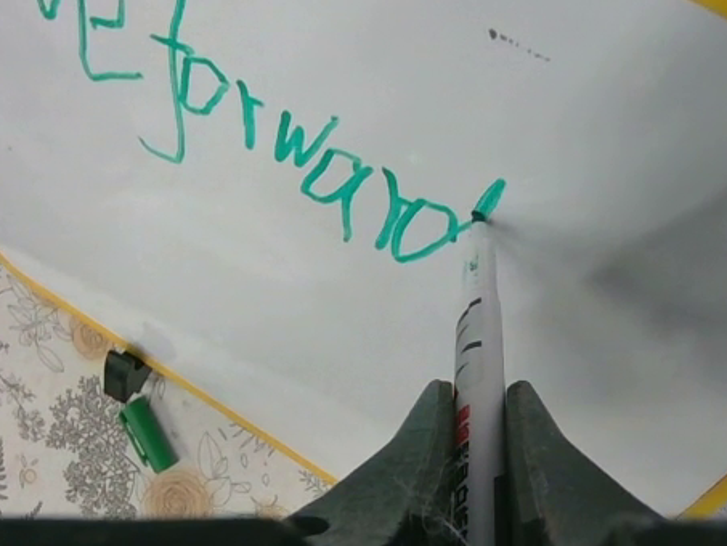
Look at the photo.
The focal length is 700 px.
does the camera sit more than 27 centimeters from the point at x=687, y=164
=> No
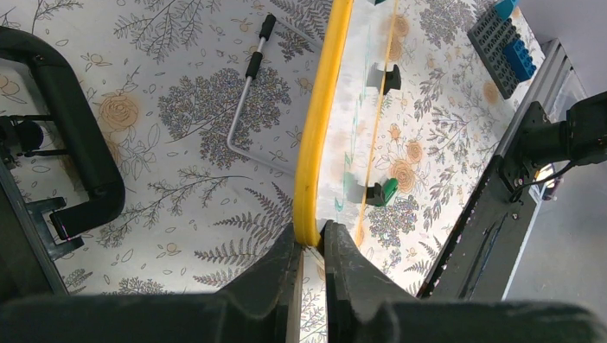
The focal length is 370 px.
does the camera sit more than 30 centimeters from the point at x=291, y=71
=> Yes
